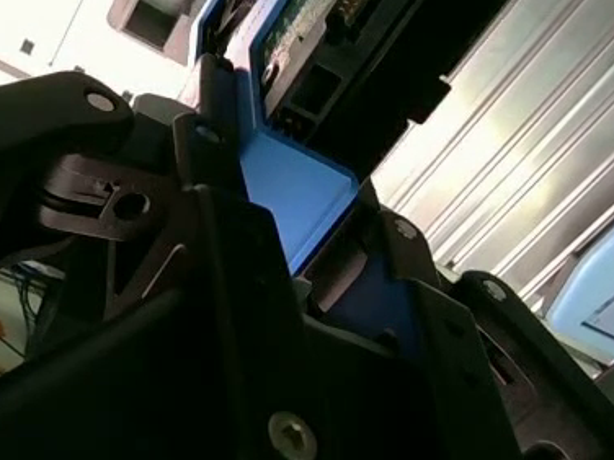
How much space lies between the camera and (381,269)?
12.1cm

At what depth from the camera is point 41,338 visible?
4.076ft

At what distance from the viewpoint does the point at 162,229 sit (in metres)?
0.112

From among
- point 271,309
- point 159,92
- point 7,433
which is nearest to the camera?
point 7,433

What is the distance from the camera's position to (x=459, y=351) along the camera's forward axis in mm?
98

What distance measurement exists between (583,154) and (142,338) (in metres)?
0.526

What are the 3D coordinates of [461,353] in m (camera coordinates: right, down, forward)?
(0.022, 0.017, 0.098)

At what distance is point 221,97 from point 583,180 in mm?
481

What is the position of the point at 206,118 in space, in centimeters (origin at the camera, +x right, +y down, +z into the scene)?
(-1.9, -2.1, 11.9)

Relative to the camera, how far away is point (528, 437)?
4.58 inches

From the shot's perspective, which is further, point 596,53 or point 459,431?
point 596,53

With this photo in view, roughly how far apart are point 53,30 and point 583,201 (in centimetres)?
44.6

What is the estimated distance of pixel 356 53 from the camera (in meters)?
0.126

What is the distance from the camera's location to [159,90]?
1.535 feet

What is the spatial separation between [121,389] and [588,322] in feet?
1.932

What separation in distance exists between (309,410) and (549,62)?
0.473 metres

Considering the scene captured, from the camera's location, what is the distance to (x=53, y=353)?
70 mm

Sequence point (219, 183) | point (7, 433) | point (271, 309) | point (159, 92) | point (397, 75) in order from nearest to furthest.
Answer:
point (7, 433), point (271, 309), point (219, 183), point (397, 75), point (159, 92)

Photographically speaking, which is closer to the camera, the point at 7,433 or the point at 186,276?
the point at 7,433

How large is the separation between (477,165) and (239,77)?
414 millimetres

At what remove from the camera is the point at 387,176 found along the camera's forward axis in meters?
0.532

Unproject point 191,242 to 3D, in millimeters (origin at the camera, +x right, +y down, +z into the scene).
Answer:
(-16, 2, 91)

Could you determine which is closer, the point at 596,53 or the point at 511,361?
the point at 511,361
